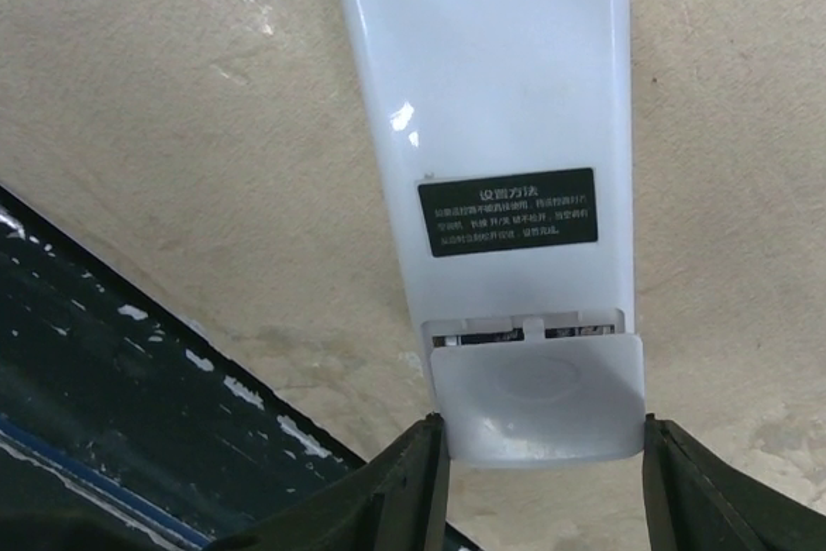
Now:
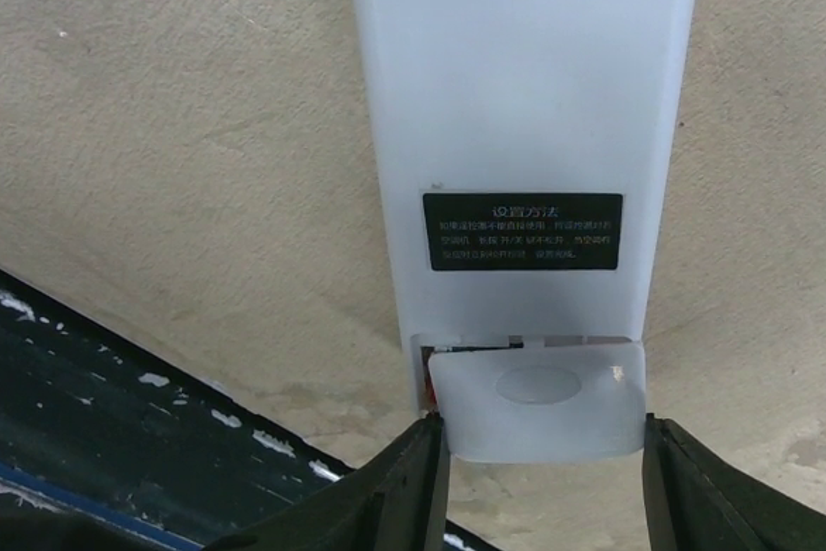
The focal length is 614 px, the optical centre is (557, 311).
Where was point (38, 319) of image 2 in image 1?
[28, 237]
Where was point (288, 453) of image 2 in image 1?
[257, 404]
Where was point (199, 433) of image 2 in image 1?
[171, 375]
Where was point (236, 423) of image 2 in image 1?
[208, 367]
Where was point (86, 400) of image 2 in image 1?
[62, 331]
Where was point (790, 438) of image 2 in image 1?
[756, 421]
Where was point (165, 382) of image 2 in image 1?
[144, 316]
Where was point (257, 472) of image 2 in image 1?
[223, 424]
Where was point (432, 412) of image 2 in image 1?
on the gripper
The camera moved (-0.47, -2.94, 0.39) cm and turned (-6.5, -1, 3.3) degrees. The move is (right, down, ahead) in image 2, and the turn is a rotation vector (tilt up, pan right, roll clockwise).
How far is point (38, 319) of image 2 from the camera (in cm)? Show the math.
Same point in image 1: (28, 237)
Lens distortion: small
With the camera's turn undone = (28, 237) rotated by (6.5, 1, -3.3) degrees = (32, 197)
Disparity in y = 197 - 319 = -122 px
Pixels from centre = 197 - 311 = -114 px
Depth = (focal length * move down - pixels from centre * move ahead) / disparity = (614 * (-2.94) - (-114) * 0.39) / (-122) = (-1805.16 - (-44.46)) / (-122) = -1760.7 / (-122) = 14.4 cm
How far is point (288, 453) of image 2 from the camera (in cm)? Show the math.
Same point in image 1: (257, 404)
Lens distortion: small
With the camera's turn undone = (257, 404) rotated by (6.5, 1, -3.3) degrees = (277, 350)
Disparity in y = 350 - 453 = -103 px
Pixels from centre = 350 - 311 = 39 px
Depth = (focal length * move down - pixels from centre * move ahead) / disparity = (614 * (-2.94) - 39 * 0.39) / (-103) = (-1805.16 - 15.21) / (-103) = -1820.37 / (-103) = 17.7 cm
